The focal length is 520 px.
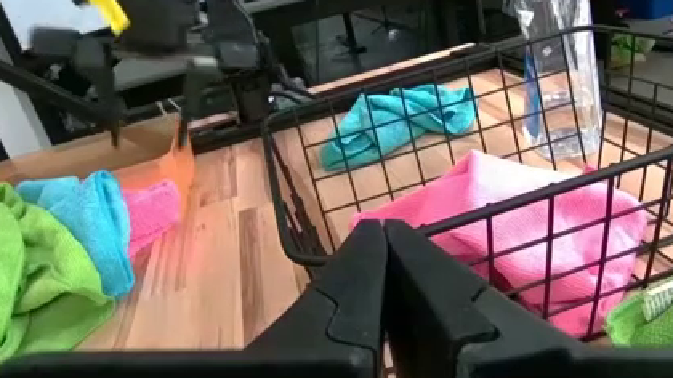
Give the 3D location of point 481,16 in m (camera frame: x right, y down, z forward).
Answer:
(0.717, -0.854, 2.521)

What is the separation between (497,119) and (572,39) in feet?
0.626

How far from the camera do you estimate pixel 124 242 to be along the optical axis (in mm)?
446

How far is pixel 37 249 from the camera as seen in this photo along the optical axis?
0.417 m

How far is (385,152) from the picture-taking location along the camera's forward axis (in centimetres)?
58.0

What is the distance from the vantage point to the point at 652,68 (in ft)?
9.447

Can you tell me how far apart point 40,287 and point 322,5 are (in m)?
0.848

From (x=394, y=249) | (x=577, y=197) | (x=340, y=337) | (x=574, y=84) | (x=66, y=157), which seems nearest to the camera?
(x=340, y=337)

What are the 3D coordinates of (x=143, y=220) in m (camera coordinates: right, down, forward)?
(-0.199, 0.032, 0.540)

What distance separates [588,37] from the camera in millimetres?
432

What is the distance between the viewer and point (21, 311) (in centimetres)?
37.7

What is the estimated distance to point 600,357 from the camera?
36mm

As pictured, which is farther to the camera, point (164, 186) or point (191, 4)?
point (164, 186)

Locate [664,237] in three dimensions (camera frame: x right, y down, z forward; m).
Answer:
(0.220, 0.033, 0.350)

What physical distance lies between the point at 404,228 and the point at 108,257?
389 mm

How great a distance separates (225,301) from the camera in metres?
0.414

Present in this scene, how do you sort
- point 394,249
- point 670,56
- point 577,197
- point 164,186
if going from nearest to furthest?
point 394,249
point 577,197
point 164,186
point 670,56

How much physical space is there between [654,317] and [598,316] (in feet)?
0.112

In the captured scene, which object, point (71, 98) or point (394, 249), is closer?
point (394, 249)

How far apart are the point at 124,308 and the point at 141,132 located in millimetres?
322

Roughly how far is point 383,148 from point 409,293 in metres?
0.501

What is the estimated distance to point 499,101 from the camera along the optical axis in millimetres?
662

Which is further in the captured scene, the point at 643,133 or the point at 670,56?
the point at 670,56
